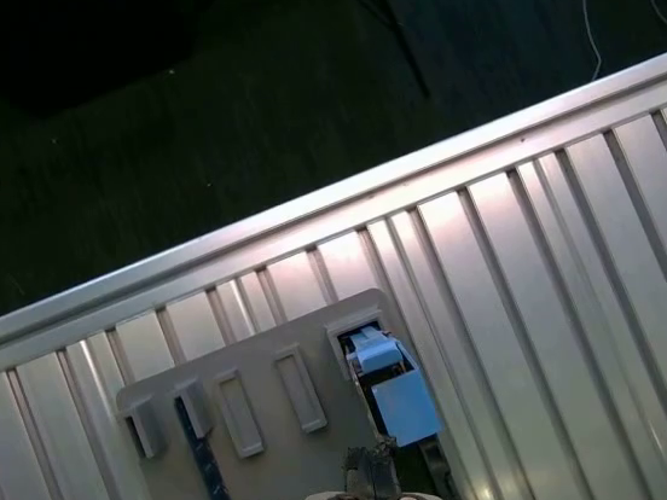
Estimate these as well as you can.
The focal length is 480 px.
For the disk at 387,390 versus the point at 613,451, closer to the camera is the disk at 387,390.
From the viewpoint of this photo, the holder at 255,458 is thirty-three centimetres away.
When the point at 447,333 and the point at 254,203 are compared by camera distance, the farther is the point at 254,203.
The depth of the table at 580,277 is thirty-five centimetres.
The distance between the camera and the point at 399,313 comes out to thirty-five centimetres.
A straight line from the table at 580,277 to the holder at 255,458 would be twenty-seven centimetres long.
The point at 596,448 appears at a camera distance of thirty-four centimetres.
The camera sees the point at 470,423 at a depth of thirty-four centimetres.
